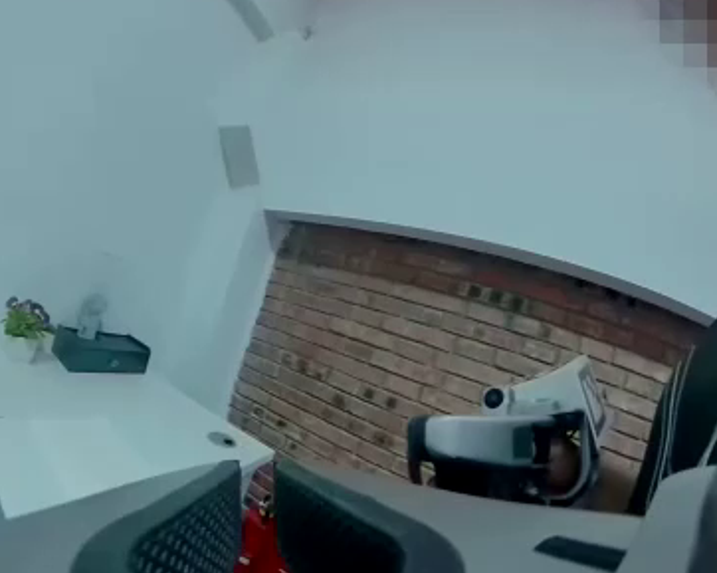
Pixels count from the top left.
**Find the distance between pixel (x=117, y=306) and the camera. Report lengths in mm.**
657 millimeters

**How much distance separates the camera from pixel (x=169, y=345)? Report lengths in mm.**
865 millimeters

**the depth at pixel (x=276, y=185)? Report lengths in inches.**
41.0 inches

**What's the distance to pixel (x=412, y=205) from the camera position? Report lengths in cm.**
91.2 centimeters

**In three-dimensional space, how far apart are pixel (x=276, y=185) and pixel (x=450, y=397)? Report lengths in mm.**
913 millimeters

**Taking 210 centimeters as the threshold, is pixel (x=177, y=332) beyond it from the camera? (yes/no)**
no

